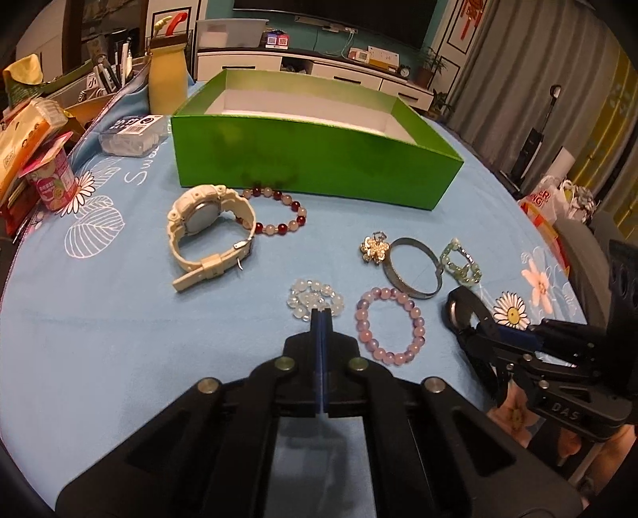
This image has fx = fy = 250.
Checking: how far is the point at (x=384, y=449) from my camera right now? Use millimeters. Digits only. 42
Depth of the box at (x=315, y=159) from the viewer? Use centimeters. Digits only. 19.7
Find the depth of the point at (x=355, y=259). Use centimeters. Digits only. 19.1
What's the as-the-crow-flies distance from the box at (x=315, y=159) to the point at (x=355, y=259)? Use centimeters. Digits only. 8.9
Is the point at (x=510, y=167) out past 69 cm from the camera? Yes.
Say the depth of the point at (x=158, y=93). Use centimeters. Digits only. 25.7
